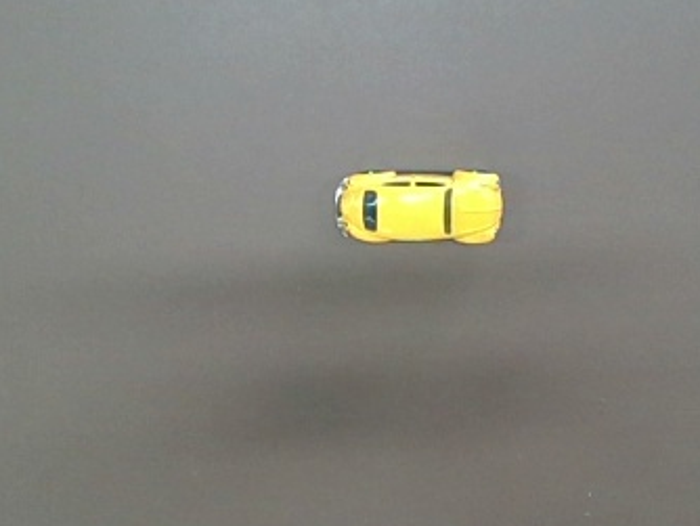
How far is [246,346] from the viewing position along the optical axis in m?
0.574

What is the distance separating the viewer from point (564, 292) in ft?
1.833

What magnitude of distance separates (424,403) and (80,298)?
251 mm

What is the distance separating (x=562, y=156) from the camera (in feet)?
1.767

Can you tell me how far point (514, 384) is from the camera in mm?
574

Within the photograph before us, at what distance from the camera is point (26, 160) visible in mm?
550

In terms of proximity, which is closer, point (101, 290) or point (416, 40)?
point (416, 40)

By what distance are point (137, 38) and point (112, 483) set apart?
0.315 m

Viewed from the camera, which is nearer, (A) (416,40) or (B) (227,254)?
(A) (416,40)

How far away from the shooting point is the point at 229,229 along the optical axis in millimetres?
556

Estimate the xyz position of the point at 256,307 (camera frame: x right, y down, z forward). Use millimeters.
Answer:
(-64, 30, 567)

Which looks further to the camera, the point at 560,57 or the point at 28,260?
the point at 28,260

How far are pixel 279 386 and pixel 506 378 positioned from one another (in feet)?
0.527

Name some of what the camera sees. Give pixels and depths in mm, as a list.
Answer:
- car (418, 206): 516 mm

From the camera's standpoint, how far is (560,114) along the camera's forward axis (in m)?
0.533

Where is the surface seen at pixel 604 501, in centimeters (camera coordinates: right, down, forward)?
(18.8, 17.7, 59.2)

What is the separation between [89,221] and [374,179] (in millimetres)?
196

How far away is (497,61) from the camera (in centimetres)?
52.7
